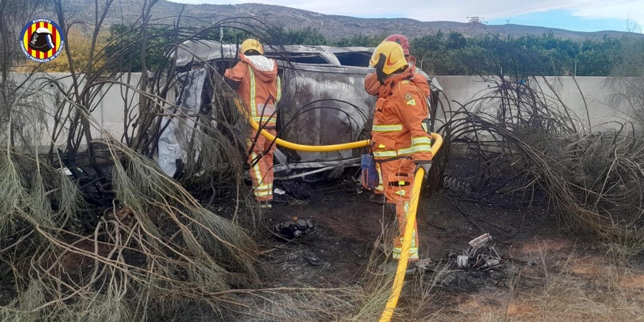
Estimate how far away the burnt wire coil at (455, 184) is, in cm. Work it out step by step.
Edge pixels: (443, 179), (471, 191)
Real size: about 39.4 cm
Size in pixels = sqrt((471 - 443)^2 + (191 - 179)^2) = 30 px
Focal length: about 490 px
Distance = focal length * real size / size in pixels = 490 * 39.4 / 30 = 643.5 cm
